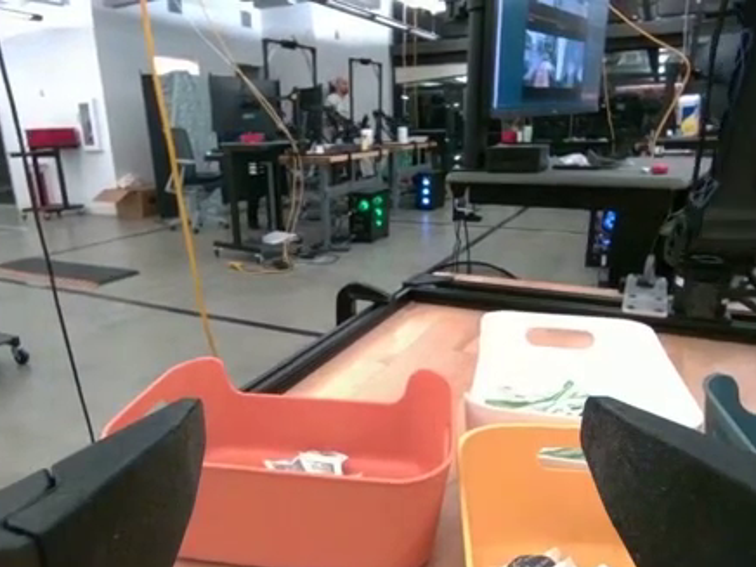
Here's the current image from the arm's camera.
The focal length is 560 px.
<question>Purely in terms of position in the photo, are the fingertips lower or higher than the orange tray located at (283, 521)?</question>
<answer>In the photo, the fingertips appear higher than the orange tray located at (283, 521).</answer>
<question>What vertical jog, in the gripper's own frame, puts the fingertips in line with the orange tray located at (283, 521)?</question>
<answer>The TCP, moving up or down in the tool frame to center on the orange tray located at (283, 521), needs to go 15.0 centimetres down.</answer>
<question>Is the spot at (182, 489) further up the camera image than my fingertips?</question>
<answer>No.</answer>
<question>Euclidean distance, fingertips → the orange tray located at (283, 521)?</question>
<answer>Measured at the fingertips, my distance to the orange tray located at (283, 521) is 21.5 centimetres.</answer>
